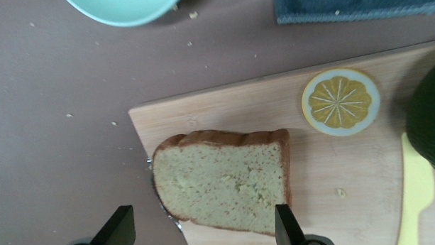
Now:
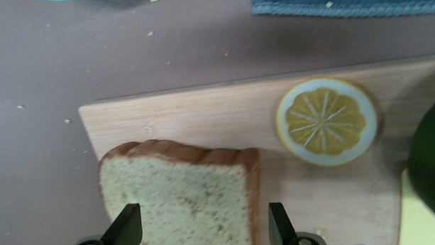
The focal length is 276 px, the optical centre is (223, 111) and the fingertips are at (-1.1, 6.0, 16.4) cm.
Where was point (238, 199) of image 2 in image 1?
[274, 170]
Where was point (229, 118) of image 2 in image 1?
[262, 107]
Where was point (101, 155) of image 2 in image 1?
[151, 149]
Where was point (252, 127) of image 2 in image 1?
[281, 112]
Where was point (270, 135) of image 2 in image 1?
[296, 117]
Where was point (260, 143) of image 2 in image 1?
[288, 124]
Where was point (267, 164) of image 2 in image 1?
[295, 140]
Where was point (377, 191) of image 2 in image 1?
[383, 152]
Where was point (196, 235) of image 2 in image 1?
[240, 205]
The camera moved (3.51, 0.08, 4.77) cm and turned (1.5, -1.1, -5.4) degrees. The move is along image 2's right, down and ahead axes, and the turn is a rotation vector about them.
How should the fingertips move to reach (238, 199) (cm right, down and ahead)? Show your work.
Match in image 1: (274, 170)
Lens distortion: small
Corrected for the turn = (274, 170) rotated by (-1.5, 1.1, 5.4) degrees = (274, 183)
Shift in x = 274 - 238 = 36 px
Pixels from centre = 274 - 223 = 51 px
Depth = (focal length * move right - pixels from centre * move ahead) / shift = (276 * 3.51 - 51 * 4.77) / 36 = (968.76 - 243.27) / 36 = 725.49 / 36 = 20.2 cm
Right of the camera = (x - centre x) * depth / focal length = (238 - 223) * 20.2 / 276 = 1.1 cm
Down from the camera = (y - centre y) * depth / focal length = (199 - 111) * 20.2 / 276 = 6.4 cm
From the fingertips = (right, down, depth) - fingertips = (1.1, 6.4, 20.2) - (-1.1, 6.0, 16.4) = (2.2, 0.4, 3.8) cm
If I closed now, would that point be between the fingertips? no
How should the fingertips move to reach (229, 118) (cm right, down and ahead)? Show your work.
Match in image 1: (262, 107)
Lens distortion: small
Corrected for the turn = (262, 107) rotated by (-1.5, 1.1, 5.4) degrees = (267, 118)
Shift in x = 267 - 229 = 38 px
Pixels from centre = 267 - 223 = 44 px
Depth = (focal length * move right - pixels from centre * move ahead) / shift = (276 * 3.51 - 44 * 4.77) / 38 = (968.76 - 209.88) / 38 = 758.88 / 38 = 20.0 cm
Right of the camera = (x - centre x) * depth / focal length = (229 - 223) * 20.0 / 276 = 0.4 cm
Down from the camera = (y - centre y) * depth / focal length = (118 - 111) * 20.0 / 276 = 0.5 cm
From the fingertips = (right, down, depth) - fingertips = (0.4, 0.5, 20.0) - (-1.1, 6.0, 16.4) = (1.5, -5.5, 3.6) cm
If I closed now, would that point be between the fingertips? no
